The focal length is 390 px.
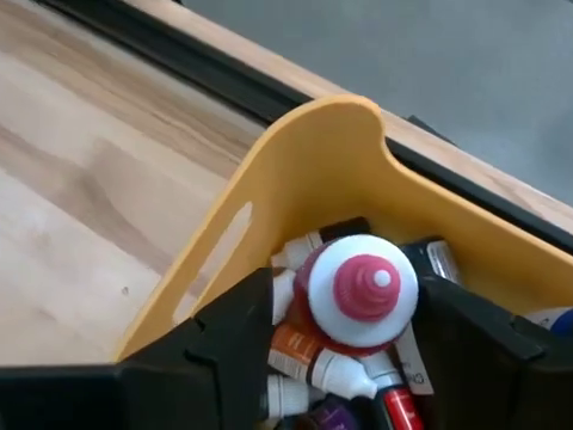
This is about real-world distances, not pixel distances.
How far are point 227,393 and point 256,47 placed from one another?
0.671ft

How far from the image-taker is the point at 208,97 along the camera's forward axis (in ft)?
0.73

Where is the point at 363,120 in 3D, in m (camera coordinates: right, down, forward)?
(0.027, -0.033, 0.133)

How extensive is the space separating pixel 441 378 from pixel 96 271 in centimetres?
17.4

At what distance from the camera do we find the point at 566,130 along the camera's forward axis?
1140 millimetres

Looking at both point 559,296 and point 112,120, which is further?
point 112,120

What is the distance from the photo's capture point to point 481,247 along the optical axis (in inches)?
6.12

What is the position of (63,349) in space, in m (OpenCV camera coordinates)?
(-0.106, 0.064, 0.188)

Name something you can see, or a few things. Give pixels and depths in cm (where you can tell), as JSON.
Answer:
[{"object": "round pink-red cap", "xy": [361, 287], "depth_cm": 9.2}, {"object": "food coloring", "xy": [332, 346]}]

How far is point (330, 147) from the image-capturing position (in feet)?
0.47

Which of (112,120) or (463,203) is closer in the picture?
(463,203)

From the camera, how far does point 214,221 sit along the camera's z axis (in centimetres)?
12.0

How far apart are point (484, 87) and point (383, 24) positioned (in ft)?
1.29

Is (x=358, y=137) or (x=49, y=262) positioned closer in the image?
(x=358, y=137)

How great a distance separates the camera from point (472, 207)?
5.64 inches

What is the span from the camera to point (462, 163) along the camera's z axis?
0.647ft

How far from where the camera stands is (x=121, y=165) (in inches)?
8.45

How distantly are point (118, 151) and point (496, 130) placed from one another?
3.982 ft
